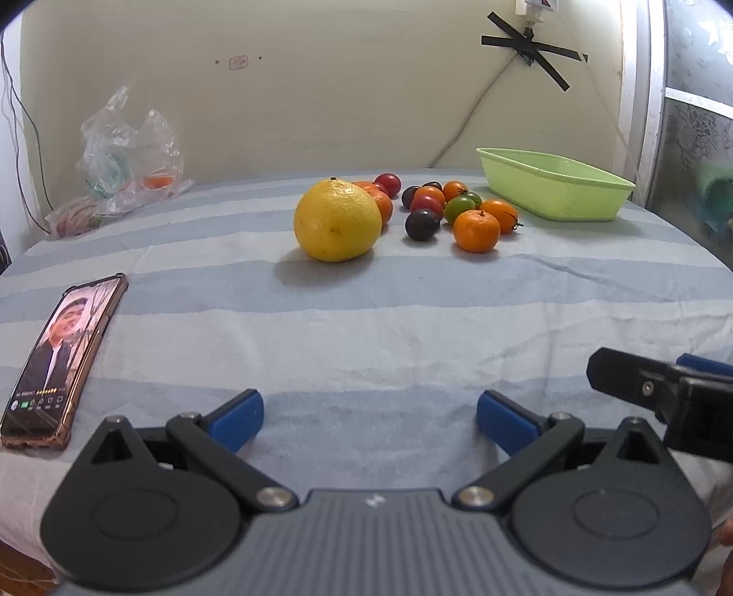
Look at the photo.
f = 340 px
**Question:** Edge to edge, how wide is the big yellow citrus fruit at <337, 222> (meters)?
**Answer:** I'd estimate 0.063 m.

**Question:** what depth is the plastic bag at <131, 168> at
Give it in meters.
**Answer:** About 0.447 m.

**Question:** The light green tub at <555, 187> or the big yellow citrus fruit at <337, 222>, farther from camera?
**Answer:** It's the light green tub.

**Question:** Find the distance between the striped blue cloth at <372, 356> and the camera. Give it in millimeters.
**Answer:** Roughly 177 mm.

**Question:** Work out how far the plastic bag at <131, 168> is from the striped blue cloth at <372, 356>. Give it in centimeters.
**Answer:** Roughly 57.9 cm in a straight line.

